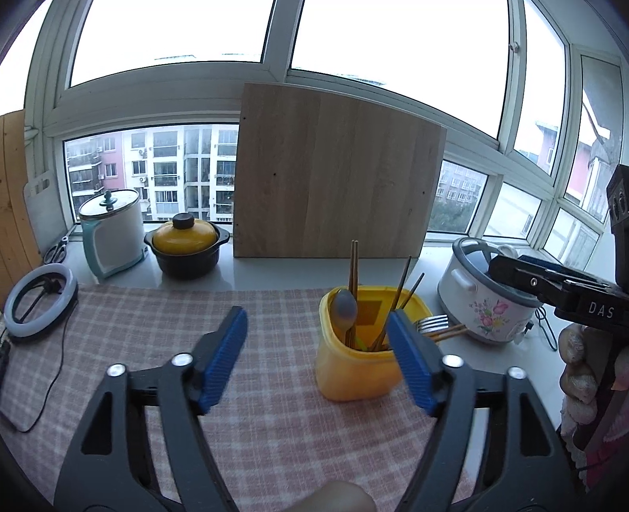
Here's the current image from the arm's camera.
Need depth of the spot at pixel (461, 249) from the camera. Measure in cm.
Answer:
That's 46.6cm.
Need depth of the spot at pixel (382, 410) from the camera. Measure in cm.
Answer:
That's 29.8cm.
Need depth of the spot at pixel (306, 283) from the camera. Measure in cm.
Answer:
That's 53.7cm.
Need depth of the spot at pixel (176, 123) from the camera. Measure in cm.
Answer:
That's 47.0cm.
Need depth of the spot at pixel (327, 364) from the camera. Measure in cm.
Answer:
That's 27.5cm.
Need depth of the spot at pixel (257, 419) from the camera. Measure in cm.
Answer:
That's 26.5cm.
